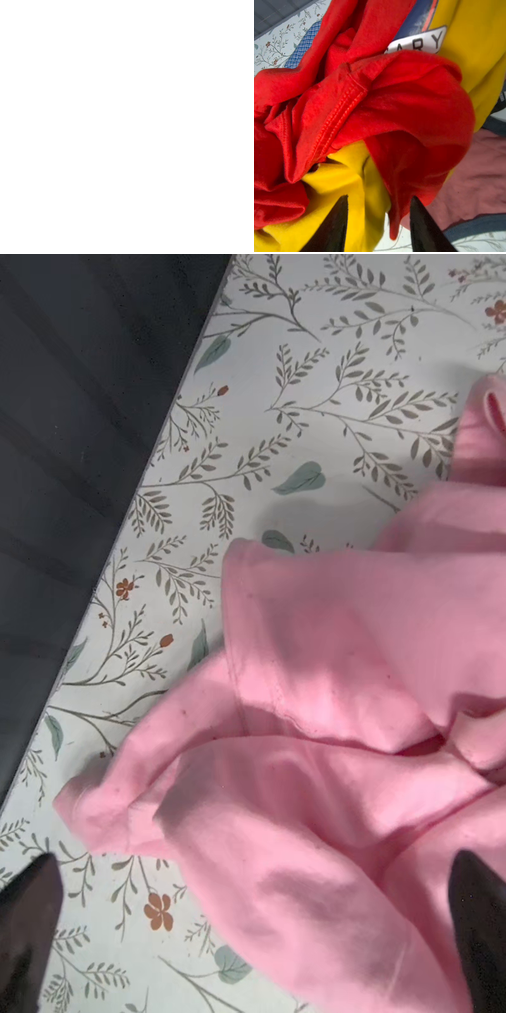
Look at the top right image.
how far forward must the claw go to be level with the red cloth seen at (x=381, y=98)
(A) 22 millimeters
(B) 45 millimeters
B
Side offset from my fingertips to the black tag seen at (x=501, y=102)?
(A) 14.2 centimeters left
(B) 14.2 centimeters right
B
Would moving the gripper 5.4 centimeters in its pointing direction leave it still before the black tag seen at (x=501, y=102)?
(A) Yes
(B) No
A
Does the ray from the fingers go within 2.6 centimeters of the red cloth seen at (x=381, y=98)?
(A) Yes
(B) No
B
